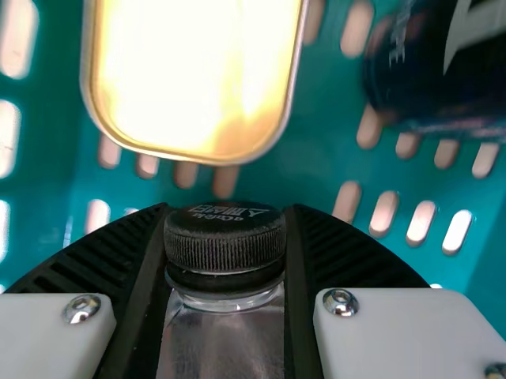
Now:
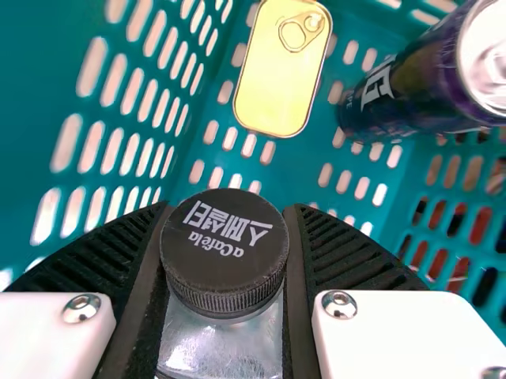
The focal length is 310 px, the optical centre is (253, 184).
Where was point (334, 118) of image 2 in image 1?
[357, 87]
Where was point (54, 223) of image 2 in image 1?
out of view
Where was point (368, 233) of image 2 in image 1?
hidden
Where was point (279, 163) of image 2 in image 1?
[252, 191]
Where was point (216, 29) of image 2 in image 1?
out of view
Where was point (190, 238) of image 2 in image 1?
moved
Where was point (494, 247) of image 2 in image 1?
out of view
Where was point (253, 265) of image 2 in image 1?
moved
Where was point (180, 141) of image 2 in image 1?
[26, 180]
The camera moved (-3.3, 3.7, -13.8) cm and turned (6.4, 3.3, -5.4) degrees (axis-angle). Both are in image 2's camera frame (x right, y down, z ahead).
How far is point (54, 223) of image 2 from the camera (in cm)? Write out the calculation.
In image 1: out of view, so can't triangulate
Depth by eye ~ 13.8 cm
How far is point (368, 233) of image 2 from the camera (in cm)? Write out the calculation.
In image 1: hidden, so can't triangulate
Depth by eye ~ 28.2 cm
